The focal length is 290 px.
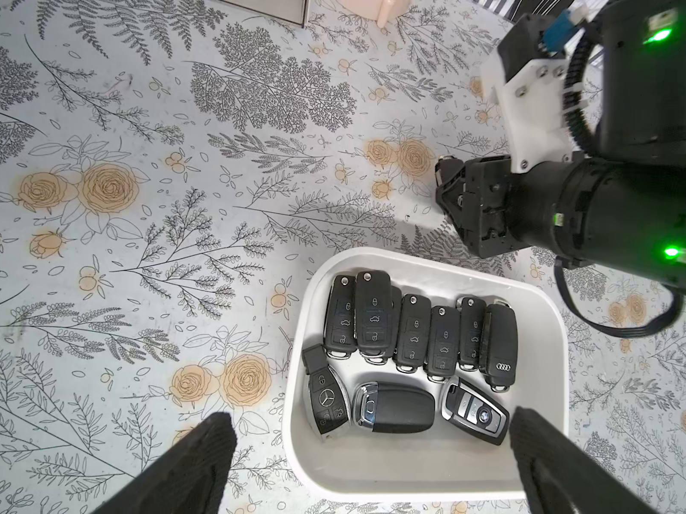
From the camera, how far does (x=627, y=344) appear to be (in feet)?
1.16

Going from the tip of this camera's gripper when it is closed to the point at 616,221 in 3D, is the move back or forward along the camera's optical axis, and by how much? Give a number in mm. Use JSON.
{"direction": "forward", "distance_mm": 45}

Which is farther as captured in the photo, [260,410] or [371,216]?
[371,216]

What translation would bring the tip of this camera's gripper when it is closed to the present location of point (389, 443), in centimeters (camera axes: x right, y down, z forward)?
(3.4, 10.7, 16.4)

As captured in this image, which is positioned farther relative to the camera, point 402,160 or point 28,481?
point 402,160

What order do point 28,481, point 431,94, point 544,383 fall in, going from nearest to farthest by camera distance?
point 28,481
point 544,383
point 431,94

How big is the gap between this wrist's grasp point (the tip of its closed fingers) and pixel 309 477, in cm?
13.0

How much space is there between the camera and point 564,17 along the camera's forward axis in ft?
0.55

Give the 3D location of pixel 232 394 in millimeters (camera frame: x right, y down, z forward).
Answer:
(-90, 107, 248)

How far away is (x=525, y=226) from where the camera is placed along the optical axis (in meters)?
0.19

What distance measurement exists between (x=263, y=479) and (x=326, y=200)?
235mm

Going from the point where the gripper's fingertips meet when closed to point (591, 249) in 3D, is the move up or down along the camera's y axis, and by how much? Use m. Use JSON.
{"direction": "up", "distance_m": 0.055}

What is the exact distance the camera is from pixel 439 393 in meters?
0.28

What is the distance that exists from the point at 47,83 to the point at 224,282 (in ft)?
0.66

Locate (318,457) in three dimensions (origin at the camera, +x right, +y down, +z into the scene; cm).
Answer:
(-1.7, 14.2, 22.0)

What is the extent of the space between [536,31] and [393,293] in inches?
8.32

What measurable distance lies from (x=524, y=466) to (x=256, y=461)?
0.23 meters

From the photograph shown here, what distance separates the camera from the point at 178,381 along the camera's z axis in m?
0.24

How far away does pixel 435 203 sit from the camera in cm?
32.0

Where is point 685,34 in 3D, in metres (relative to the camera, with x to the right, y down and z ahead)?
(0.127, -0.078, 0.097)

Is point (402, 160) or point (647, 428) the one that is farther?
point (647, 428)

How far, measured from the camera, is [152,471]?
0.242ft

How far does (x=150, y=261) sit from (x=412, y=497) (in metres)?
0.26

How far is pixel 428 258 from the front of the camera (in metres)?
0.31

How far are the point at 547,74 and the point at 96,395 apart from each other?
38.2 centimetres

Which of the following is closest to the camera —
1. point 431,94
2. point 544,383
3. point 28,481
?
point 28,481

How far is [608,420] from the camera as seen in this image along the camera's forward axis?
329 millimetres
